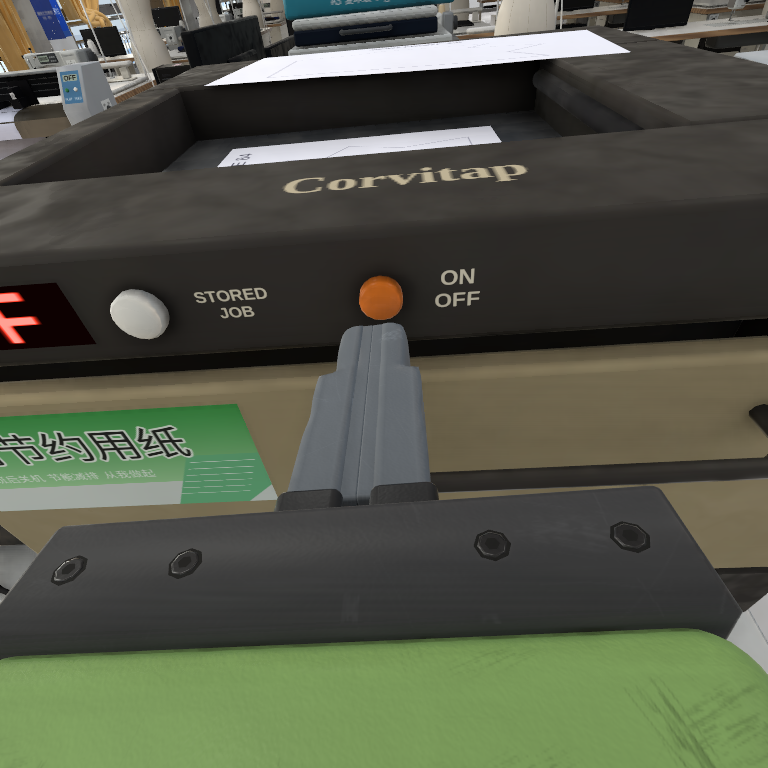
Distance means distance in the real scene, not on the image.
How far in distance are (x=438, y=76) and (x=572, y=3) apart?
20.823 feet

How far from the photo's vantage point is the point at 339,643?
0.174 feet

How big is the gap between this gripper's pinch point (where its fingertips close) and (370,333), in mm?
16

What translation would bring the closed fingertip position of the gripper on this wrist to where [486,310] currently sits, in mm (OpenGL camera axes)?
(46, 24, -38)

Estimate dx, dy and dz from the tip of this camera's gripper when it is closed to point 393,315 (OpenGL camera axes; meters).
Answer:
(0.006, 0.020, -0.031)

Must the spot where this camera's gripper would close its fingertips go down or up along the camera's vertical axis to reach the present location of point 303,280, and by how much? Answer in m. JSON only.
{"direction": "up", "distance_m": 0.034}

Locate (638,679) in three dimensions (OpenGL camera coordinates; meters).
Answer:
(0.025, -0.029, -0.044)

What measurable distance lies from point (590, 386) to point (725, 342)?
6.0 centimetres

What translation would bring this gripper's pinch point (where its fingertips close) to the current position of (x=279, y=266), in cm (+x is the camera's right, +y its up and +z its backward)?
(-4.0, 3.9, -2.4)

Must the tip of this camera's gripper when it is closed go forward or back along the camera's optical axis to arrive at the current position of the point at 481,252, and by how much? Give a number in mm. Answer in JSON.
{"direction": "forward", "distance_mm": 20}

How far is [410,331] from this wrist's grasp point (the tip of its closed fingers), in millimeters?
50

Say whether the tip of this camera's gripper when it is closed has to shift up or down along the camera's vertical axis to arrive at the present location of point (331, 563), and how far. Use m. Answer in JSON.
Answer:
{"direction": "down", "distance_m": 0.033}

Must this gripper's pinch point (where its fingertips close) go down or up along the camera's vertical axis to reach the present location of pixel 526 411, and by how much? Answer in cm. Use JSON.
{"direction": "down", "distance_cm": 2.1}

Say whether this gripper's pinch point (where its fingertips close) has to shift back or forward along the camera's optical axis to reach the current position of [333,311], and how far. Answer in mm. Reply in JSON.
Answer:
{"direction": "forward", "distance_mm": 39}

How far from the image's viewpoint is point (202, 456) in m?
0.231

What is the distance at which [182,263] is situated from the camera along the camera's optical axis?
0.177m

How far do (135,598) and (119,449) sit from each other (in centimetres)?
19.8

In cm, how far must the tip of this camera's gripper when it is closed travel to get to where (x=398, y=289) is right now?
3.9

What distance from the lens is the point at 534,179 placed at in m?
0.190

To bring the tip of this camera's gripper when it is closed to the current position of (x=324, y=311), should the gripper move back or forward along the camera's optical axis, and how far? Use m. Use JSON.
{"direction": "forward", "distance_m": 0.039}
